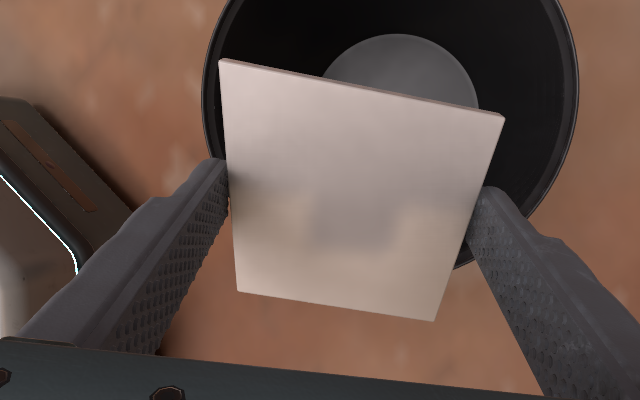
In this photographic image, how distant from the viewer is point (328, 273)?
0.697ft

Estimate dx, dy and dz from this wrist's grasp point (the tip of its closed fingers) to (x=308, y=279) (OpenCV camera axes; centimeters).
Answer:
(-1.7, 3.3, 0.6)

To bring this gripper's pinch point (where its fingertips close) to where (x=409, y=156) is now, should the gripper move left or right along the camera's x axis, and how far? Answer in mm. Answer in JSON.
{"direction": "right", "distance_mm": 21}

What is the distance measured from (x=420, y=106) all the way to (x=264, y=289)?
98 mm

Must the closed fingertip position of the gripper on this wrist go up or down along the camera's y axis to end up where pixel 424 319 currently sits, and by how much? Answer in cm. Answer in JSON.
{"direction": "down", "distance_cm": 5.1}

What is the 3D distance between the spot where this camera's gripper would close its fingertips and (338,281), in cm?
3.4

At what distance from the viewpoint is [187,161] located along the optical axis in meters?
0.641

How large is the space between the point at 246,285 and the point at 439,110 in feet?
0.345

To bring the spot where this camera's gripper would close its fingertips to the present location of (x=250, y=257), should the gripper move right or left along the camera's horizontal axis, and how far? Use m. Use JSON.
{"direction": "left", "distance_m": 0.040}

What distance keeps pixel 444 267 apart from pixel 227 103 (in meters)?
0.107

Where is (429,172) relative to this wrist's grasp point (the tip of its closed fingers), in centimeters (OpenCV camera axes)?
(2.9, -1.1, -1.4)

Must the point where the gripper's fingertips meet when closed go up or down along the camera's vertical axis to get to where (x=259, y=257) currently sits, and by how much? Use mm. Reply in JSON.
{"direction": "down", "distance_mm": 23}

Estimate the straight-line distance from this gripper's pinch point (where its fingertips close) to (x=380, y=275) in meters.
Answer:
0.034

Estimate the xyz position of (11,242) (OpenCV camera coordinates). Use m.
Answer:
(-0.260, 0.036, 0.434)

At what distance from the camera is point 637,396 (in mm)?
96

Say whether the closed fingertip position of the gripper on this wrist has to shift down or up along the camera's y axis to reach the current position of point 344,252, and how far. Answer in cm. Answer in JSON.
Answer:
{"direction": "down", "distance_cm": 2.1}

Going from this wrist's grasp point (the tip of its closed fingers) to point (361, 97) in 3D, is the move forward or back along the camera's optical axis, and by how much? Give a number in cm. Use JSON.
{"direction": "back", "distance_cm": 2.3}

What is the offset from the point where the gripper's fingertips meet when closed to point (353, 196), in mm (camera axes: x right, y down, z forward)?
(1, -2, -9)

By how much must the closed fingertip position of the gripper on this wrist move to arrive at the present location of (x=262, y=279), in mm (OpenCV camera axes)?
(-36, 33, 7)

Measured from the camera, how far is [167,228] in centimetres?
14.1
